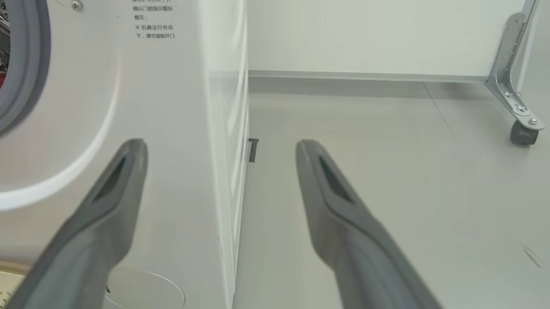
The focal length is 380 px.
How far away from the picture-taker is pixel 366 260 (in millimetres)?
75

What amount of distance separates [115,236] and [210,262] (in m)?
0.339

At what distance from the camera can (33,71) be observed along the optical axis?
27.0 centimetres

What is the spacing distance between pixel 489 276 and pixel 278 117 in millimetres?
473

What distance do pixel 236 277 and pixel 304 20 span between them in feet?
1.803

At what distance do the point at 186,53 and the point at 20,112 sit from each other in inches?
6.58

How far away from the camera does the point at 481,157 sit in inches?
31.93

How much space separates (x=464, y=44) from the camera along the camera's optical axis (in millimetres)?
866

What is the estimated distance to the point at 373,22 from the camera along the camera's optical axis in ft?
2.719

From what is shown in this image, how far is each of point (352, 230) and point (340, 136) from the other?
2.522ft

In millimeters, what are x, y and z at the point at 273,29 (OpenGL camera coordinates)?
(-4, 276, -839)

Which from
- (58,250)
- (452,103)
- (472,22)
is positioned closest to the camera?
(58,250)

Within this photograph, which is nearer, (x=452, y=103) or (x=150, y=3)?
(x=150, y=3)

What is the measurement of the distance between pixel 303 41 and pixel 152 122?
63.7 centimetres

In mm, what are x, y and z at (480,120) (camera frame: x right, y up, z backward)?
(439, 76, -910)

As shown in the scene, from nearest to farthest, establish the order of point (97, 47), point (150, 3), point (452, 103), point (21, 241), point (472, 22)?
1. point (150, 3)
2. point (97, 47)
3. point (21, 241)
4. point (472, 22)
5. point (452, 103)

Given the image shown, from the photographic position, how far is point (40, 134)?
31.4cm

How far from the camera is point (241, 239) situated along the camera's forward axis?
615 mm

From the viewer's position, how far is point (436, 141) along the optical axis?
84.4cm

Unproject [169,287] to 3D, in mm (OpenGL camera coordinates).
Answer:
(-119, -150, -433)

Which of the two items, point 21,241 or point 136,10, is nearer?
point 136,10

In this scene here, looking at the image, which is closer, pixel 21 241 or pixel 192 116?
pixel 192 116

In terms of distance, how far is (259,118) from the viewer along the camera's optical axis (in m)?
0.873
